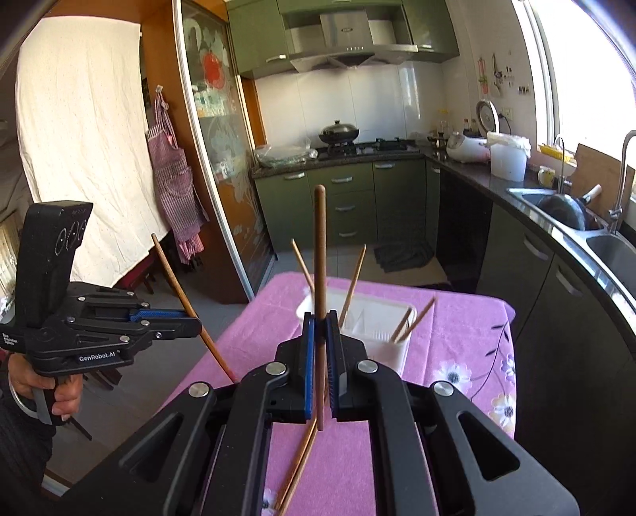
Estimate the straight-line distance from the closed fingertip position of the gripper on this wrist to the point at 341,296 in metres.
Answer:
0.202

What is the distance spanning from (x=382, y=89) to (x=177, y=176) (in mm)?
1804

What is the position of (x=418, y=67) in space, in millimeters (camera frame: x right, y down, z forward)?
(922, -1753, 1534)

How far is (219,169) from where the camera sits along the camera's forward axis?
130.6 centimetres

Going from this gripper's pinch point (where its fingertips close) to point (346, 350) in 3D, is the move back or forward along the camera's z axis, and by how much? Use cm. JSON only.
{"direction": "back", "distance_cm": 3.6}

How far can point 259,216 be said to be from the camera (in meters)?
1.876

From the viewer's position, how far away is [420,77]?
62.46 inches

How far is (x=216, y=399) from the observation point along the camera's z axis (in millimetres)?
67

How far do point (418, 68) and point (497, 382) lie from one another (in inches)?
94.29

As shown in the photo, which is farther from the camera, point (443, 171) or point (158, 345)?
point (158, 345)

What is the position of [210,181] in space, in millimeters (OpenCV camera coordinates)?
(-560, -426, 1164)

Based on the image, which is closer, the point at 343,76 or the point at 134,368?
the point at 134,368

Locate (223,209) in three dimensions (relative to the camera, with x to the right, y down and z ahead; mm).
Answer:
(-533, -305, 1332)

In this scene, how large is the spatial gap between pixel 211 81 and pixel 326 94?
3.433 feet

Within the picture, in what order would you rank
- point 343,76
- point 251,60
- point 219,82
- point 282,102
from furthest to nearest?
1. point 282,102
2. point 343,76
3. point 251,60
4. point 219,82

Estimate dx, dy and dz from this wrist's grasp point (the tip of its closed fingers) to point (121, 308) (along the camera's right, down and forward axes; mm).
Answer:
(-166, 3, 27)

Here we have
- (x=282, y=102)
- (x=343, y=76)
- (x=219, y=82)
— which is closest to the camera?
(x=219, y=82)

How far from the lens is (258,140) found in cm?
189.0

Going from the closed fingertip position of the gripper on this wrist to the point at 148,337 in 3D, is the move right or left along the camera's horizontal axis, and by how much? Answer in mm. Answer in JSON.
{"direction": "left", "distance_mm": 117}

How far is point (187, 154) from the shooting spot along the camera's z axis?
1108mm

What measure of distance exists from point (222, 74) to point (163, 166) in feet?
2.675

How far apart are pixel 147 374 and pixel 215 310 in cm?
71.3

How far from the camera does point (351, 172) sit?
1.643 meters

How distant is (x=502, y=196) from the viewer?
703 mm

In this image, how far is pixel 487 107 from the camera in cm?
96.4

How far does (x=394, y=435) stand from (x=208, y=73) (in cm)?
173.5
